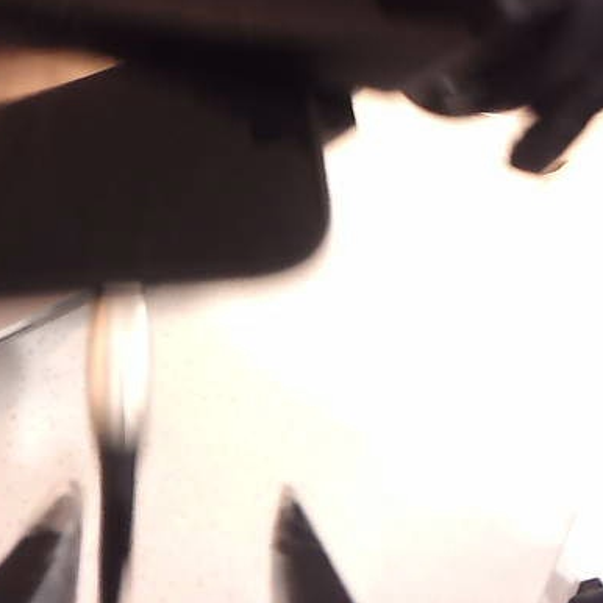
Could you work out how far sideways the hand has to go to line up with the phone located at <92, 191>? [mm] Positive means right. Answer: -14
Does the robot need to move its hand up or down, as its camera sees things, to point at the phone located at <92, 191>? Answer: up
Distance from the jaw tips to the phone located at <92, 191> along the approach axis? [mm] Answer: 34
